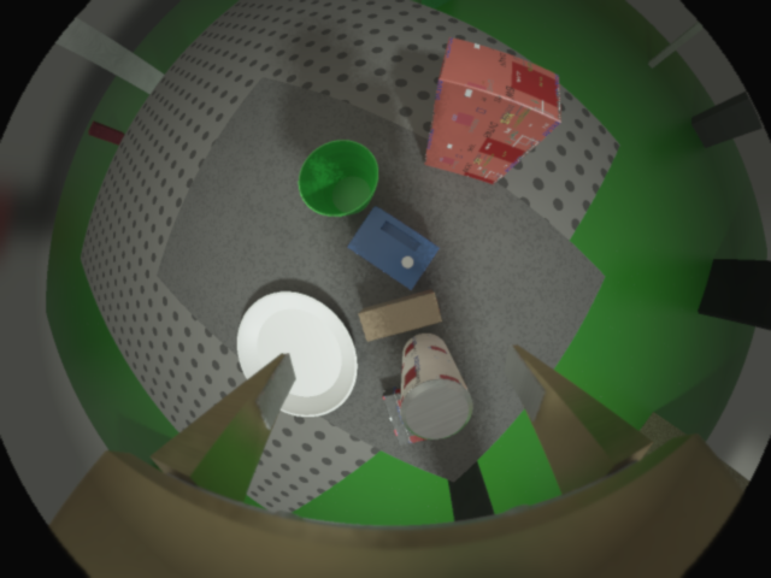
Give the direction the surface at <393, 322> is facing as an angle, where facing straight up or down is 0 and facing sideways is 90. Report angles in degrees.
0

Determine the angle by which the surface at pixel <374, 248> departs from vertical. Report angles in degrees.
90

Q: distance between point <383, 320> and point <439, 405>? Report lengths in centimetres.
12

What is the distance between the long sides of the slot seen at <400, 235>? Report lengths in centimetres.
1

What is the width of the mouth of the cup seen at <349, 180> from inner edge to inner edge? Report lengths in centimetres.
8

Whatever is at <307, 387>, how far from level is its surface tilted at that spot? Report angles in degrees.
0

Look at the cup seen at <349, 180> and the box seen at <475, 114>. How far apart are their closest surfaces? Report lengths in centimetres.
5

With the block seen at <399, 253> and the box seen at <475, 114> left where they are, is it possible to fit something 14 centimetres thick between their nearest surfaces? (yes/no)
no

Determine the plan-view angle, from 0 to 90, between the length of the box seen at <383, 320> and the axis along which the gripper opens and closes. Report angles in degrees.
14

